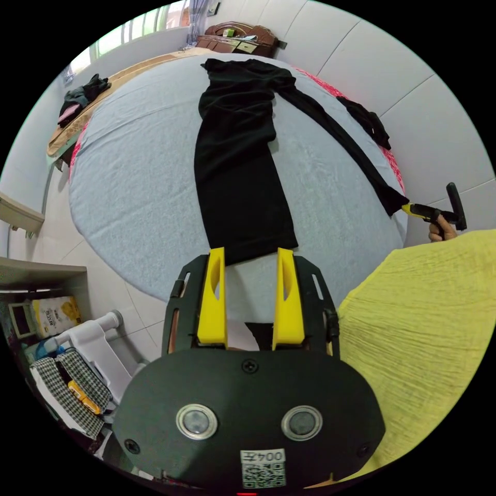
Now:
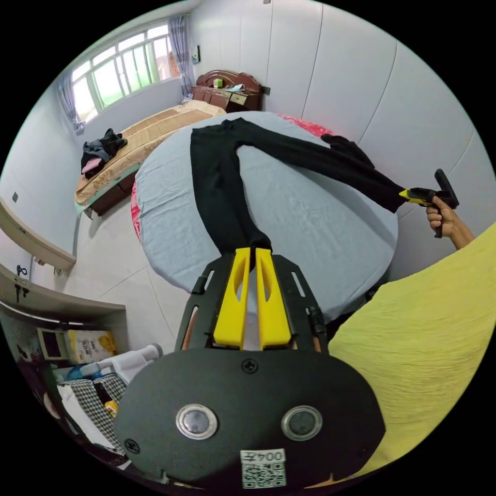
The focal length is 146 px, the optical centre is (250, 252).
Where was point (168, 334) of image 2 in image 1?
[128, 299]
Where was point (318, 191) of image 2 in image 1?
[328, 143]
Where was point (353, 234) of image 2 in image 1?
[366, 210]
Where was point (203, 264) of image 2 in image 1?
[127, 218]
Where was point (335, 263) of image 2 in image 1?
[341, 244]
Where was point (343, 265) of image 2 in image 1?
[351, 251]
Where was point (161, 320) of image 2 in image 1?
[121, 283]
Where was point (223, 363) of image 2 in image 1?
on the gripper
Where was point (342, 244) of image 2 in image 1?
[353, 219]
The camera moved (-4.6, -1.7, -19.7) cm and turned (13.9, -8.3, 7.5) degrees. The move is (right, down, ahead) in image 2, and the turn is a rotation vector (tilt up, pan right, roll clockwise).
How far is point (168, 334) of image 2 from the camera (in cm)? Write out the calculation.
Same point in image 1: (128, 299)
Lens distortion: too large to triangulate
Estimated depth ≈ 115.6 cm
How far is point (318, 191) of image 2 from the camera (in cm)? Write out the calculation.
Same point in image 1: (328, 143)
Lens distortion: too large to triangulate
Estimated depth ≈ 57.5 cm
